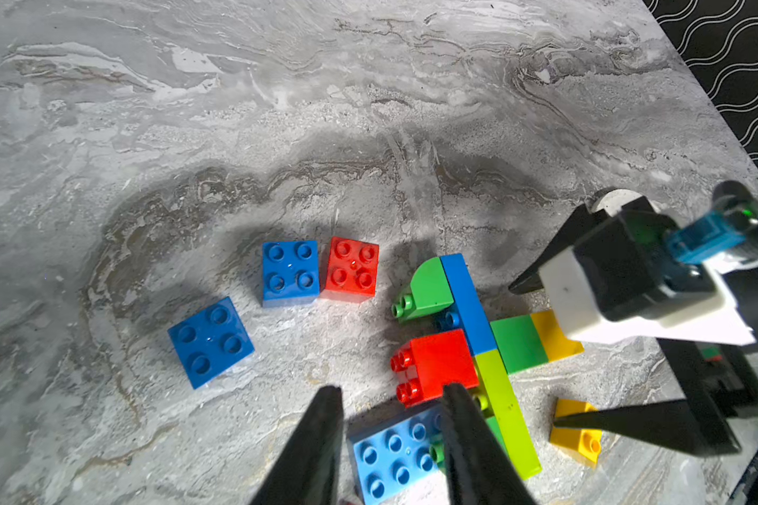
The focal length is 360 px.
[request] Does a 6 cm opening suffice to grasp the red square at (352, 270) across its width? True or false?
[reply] True.
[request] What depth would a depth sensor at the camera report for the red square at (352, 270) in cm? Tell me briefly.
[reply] Depth: 22.3 cm.
